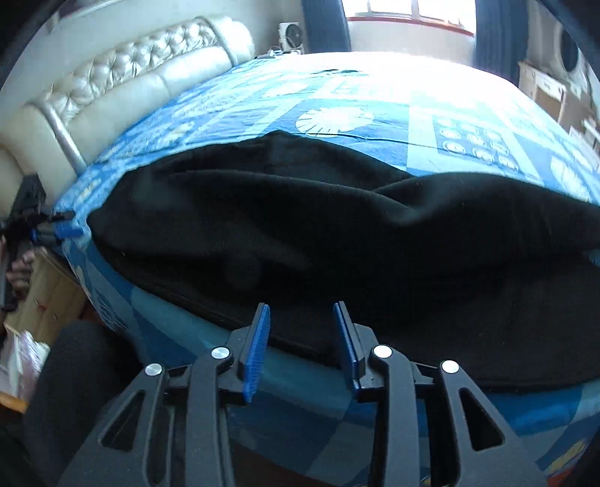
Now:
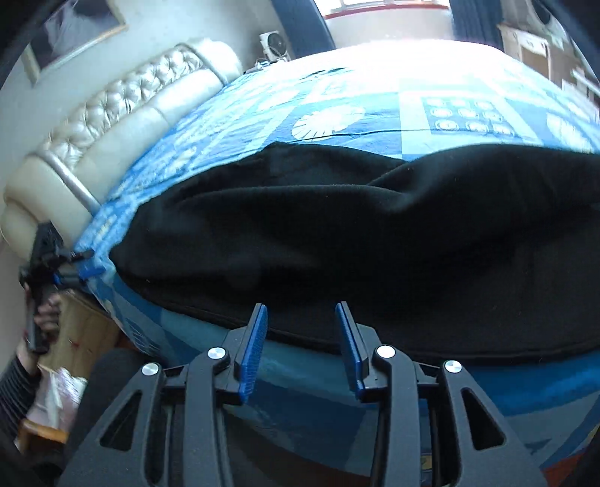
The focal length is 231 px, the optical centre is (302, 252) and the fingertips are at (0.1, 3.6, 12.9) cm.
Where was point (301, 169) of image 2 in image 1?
[304, 163]
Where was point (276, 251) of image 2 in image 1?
[268, 244]
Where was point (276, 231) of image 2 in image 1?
[270, 223]
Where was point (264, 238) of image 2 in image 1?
[256, 228]
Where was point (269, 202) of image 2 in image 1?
[268, 191]
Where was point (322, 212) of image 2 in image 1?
[323, 211]
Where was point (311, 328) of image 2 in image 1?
[296, 331]
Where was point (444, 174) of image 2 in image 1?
[451, 196]
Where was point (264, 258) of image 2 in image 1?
[257, 249]
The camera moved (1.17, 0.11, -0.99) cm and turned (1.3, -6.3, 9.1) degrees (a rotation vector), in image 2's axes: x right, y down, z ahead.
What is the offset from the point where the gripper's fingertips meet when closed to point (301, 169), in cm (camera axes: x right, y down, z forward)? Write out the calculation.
Same point in image 1: (304, 163)
Lens distortion: too large to triangulate
Depth by eye: about 22.6 cm
Right of the camera: about 0.0 cm
Down from the camera: about -8.5 cm
Offset = (right, down, depth) - fingertips = (0.0, -8.5, 22.6) - (0.1, 3.6, 12.9) = (-0.1, -12.1, 9.7) cm
Would the fingertips close on that exact spot? no
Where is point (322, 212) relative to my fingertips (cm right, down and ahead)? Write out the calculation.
Same point in image 1: (323, 211)
Lens distortion: small
Corrected for the turn = (323, 211) rotated by (-1.3, 6.3, -9.1) degrees = (342, 211)
Shift in x = 342 - 322 = 20 px
Pixels from centre = 342 - 302 = 40 px
Depth = (focal length * move right - pixels from centre * move ahead) / shift = (231 * 1.17 - 40 * (-0.99)) / 20 = (270.27 - (-39.6)) / 20 = 309.87 / 20 = 15.5 cm
Right of the camera = (x - centre x) * depth / focal length = (322 - 302) * 15.5 / 231 = 1.3 cm
Down from the camera = (y - centre y) * depth / focal length = (212 - 252) * 15.5 / 231 = -2.7 cm
Offset = (right, down, depth) - fingertips = (1.3, -2.7, 15.5) - (0.1, 3.6, 12.9) = (1.2, -6.3, 2.6) cm
Would the fingertips close on that exact spot? no
